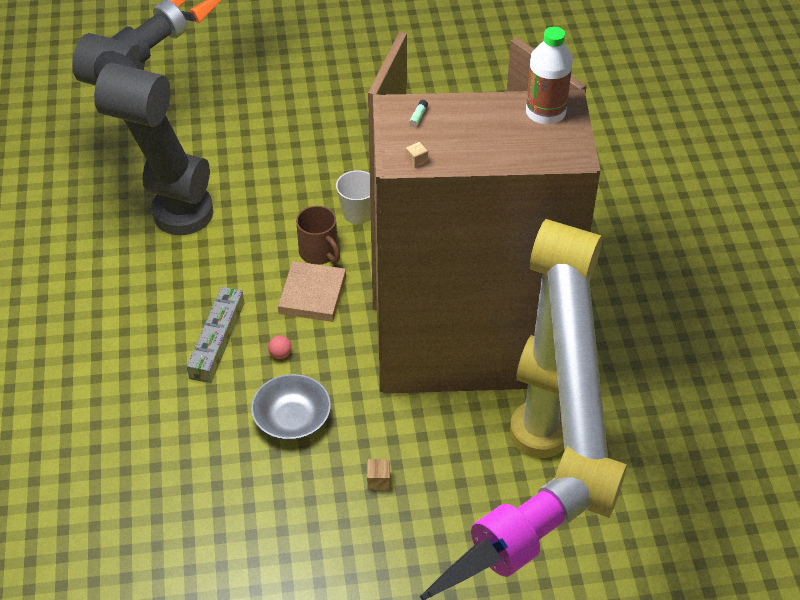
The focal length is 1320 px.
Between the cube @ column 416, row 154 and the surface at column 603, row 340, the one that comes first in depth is the cube @ column 416, row 154.
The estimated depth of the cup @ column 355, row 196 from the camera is 264 centimeters.
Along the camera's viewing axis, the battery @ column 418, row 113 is 202 centimeters out.
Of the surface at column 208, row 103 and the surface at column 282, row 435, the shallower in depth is the surface at column 282, row 435.
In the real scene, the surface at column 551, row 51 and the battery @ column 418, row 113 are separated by 23 centimeters, point to point.
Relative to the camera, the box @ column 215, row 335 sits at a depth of 239 centimeters.
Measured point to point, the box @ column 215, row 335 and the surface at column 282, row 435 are 24 centimeters apart.
